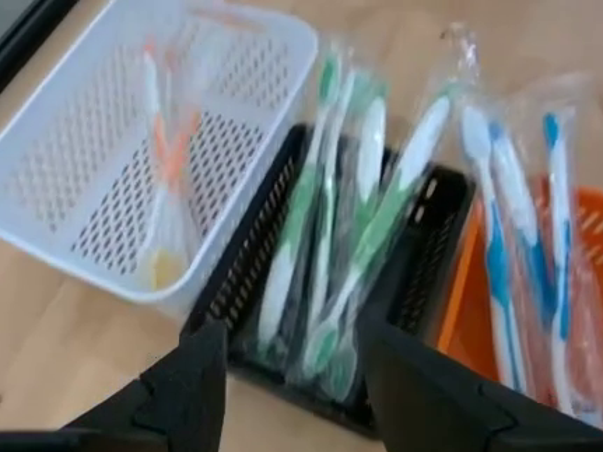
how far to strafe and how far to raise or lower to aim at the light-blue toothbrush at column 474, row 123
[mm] right by 110 and up by 40
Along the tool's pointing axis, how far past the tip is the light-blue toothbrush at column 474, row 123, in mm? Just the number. 156
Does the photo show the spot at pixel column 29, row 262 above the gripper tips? yes
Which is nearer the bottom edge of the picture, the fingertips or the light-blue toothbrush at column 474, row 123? the fingertips
